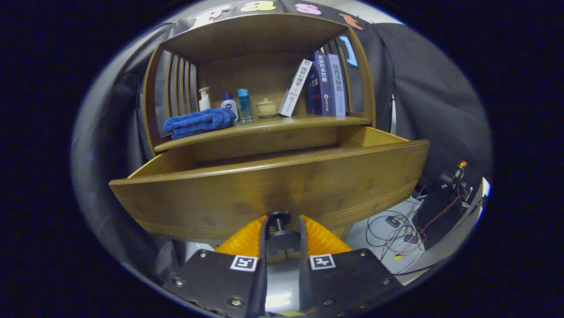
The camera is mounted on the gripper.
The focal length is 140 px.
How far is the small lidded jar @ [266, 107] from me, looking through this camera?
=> Depth: 0.462 meters.
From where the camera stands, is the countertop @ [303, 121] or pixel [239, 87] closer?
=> The countertop @ [303, 121] is closer.
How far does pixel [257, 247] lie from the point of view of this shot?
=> Its depth is about 0.086 meters.
